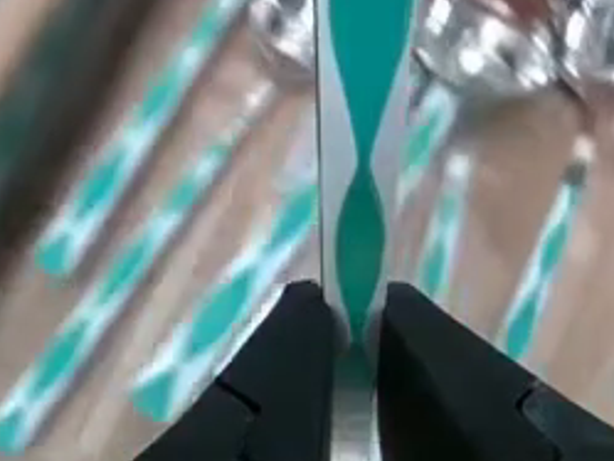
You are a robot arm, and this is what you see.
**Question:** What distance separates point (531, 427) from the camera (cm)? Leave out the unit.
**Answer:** 6.8

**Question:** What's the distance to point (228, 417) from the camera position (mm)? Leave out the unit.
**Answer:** 69

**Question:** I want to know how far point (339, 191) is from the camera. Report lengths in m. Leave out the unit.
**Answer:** 0.092

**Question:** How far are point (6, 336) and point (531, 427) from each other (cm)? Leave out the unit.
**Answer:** 18.6

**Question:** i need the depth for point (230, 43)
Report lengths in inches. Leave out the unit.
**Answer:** 9.4

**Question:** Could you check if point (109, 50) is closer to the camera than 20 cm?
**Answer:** Nope.

